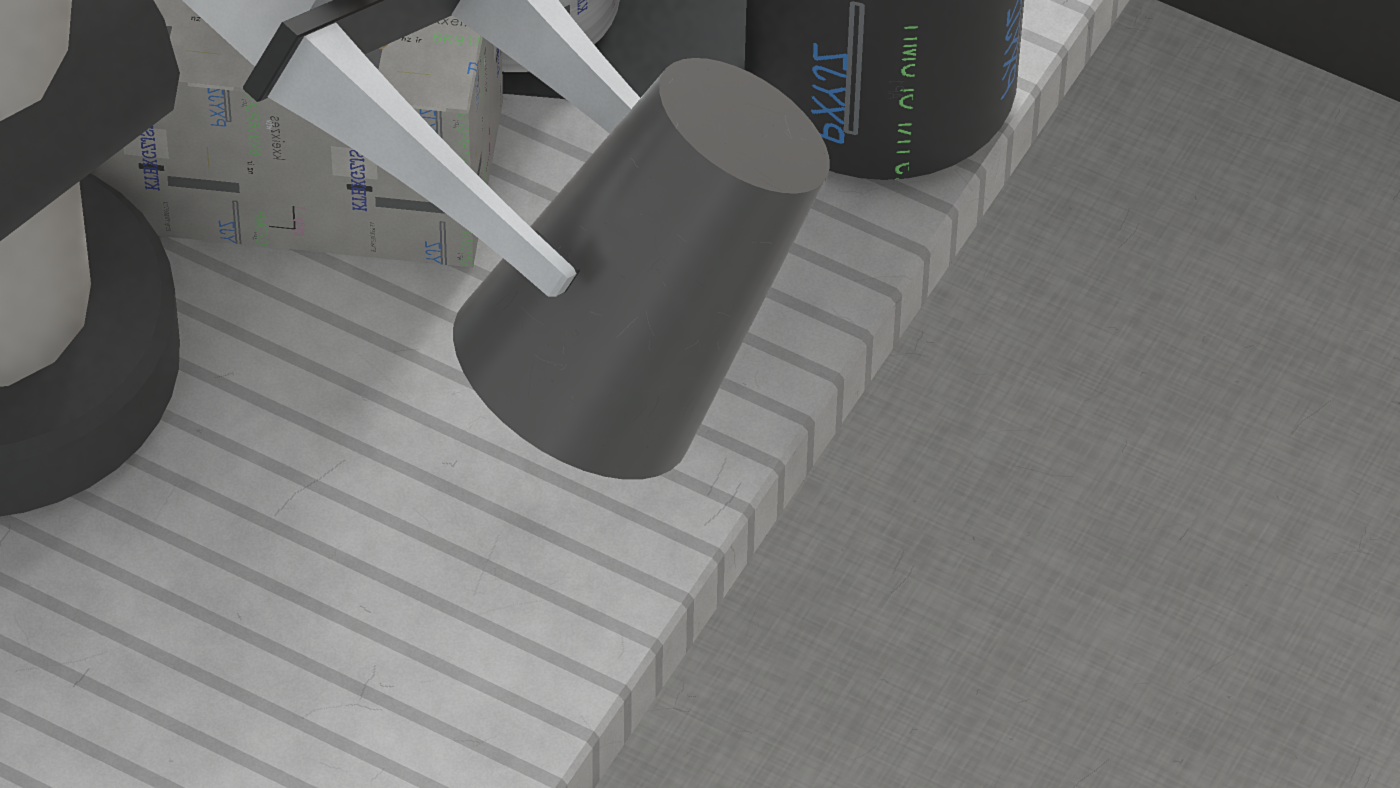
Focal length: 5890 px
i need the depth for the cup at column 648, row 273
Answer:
1.46 m
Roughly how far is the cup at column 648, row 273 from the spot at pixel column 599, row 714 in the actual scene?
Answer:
0.35 m
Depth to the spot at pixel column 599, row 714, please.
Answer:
1.79 m
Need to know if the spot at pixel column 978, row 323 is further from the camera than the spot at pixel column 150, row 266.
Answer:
Yep
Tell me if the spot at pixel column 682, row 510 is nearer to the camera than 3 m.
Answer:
Yep
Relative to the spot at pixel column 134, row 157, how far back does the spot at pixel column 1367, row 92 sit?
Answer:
1.07 m
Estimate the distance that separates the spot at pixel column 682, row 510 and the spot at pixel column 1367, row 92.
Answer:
1.17 m
